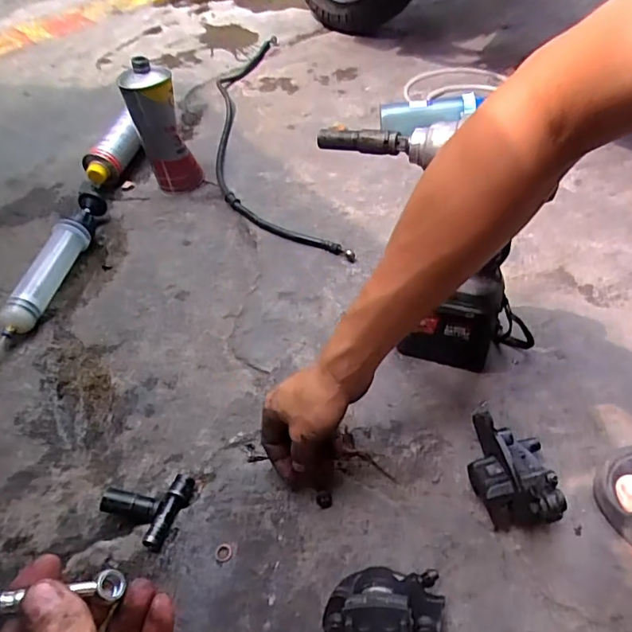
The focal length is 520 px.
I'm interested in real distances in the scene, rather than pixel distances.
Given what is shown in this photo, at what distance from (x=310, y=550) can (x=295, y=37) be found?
114.4 centimetres

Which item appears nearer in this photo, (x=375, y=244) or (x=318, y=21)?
(x=375, y=244)

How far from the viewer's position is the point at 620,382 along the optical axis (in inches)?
23.06

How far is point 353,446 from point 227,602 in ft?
0.634

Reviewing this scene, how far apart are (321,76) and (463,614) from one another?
3.423 feet

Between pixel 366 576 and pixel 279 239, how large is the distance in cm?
50.3

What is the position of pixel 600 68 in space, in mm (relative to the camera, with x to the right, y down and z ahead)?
(143, -125, 260)

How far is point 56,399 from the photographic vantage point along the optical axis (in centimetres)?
63.1

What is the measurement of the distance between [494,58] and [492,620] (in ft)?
3.497

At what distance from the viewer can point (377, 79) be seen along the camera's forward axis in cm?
108.0

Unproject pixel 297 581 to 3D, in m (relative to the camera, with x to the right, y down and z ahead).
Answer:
(-0.017, 0.242, 0.473)

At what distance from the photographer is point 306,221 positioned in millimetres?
815

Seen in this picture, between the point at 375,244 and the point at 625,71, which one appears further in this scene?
the point at 375,244

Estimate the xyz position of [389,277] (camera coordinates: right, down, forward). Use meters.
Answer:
(0.055, -0.029, 0.389)

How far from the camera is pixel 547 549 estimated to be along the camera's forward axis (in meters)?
0.475

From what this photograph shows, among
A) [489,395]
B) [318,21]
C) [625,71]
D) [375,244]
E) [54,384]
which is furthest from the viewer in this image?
[318,21]

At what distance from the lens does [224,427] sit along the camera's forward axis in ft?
1.944

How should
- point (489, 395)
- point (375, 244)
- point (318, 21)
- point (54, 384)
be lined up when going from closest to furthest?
point (489, 395) < point (54, 384) < point (375, 244) < point (318, 21)

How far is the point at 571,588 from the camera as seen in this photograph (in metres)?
0.455

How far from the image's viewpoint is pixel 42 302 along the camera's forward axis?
708mm

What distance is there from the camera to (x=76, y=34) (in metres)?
1.295

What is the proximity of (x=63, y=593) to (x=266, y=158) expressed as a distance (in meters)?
0.805

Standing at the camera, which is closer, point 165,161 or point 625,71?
point 625,71
